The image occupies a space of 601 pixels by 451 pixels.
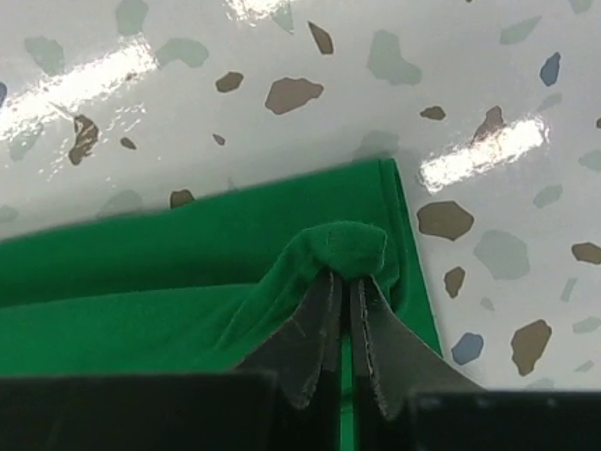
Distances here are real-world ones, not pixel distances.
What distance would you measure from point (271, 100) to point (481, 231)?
9.3 cm

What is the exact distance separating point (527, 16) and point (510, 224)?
0.247 ft

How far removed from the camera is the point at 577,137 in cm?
19.0

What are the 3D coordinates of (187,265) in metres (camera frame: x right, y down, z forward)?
(-0.044, 0.015, 0.219)

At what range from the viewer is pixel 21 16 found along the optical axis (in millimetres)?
199

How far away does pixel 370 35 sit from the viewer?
0.614 feet

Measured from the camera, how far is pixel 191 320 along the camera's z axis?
8.46 inches

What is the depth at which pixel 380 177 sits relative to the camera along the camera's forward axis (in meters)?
0.20

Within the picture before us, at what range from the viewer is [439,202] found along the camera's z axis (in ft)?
0.67

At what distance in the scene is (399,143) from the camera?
0.20 m

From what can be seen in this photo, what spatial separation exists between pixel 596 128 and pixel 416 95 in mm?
66

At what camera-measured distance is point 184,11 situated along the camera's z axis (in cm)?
19.2

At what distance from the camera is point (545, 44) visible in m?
0.18

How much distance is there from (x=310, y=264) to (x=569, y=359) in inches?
5.27

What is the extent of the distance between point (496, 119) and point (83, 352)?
183 mm

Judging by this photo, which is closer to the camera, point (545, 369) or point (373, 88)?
point (373, 88)

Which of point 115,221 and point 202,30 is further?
point 115,221

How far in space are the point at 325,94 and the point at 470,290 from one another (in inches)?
3.75

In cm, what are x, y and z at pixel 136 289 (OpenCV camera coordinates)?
(-6.5, 2.5, 22.5)

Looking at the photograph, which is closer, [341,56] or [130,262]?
[341,56]

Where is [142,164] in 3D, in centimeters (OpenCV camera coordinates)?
(-5.9, -2.3, 21.3)
